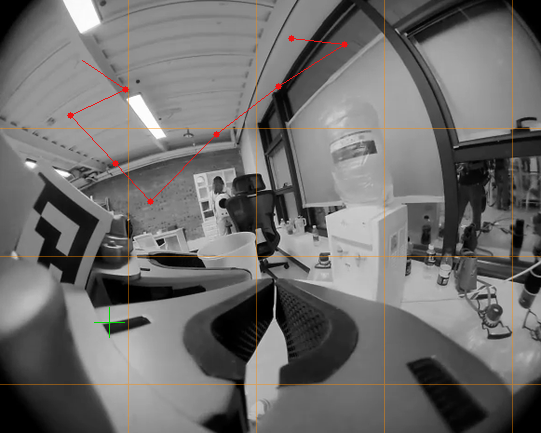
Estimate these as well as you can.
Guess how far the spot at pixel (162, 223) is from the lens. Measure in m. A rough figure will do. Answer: Approx. 3.1 m.
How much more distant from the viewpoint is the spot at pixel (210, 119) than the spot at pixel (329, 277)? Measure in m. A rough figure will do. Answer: Approx. 1.6 m.
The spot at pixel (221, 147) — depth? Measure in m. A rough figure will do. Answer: Approx. 3.2 m.
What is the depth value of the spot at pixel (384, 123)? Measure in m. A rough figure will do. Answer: Approx. 0.7 m.
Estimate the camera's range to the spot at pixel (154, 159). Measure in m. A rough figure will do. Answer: Approx. 2.7 m.
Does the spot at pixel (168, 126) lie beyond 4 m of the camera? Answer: No.
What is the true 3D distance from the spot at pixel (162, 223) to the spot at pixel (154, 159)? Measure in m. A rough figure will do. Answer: Approx. 1.6 m.
